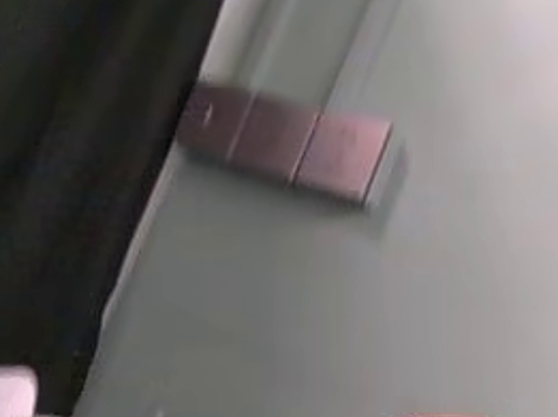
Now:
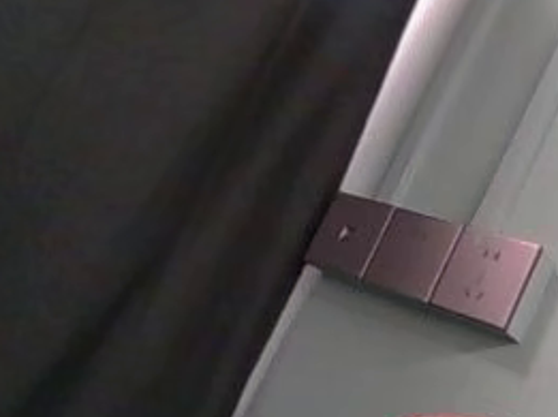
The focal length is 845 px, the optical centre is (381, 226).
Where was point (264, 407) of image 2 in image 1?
[142, 279]
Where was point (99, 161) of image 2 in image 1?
out of view
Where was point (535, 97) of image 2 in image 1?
out of view
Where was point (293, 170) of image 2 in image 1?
[156, 57]
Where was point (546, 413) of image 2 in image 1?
[400, 268]
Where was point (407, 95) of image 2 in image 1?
out of view
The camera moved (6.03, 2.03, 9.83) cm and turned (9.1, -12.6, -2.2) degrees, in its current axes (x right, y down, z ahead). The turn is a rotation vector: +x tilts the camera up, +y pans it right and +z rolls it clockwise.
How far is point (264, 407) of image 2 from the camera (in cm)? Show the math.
In image 1: (142, 279)
Lens distortion: small
Corrected for the turn = (142, 279) rotated by (-9.1, 12.6, 2.2) degrees = (327, 407)
Parallax in x = 327 - 264 = 63 px
Pixels from centre = 327 - 381 = -54 px
Depth = (focal length * move right - pixels from centre * move ahead) / parallax = (845 * 6.03 - (-54) * 9.83) / 63 = (5095.35 - (-530.82)) / 63 = 5626.17 / 63 = 89.3 cm
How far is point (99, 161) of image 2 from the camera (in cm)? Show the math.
In image 1: out of view, so can't triangulate
Depth: about 81.1 cm
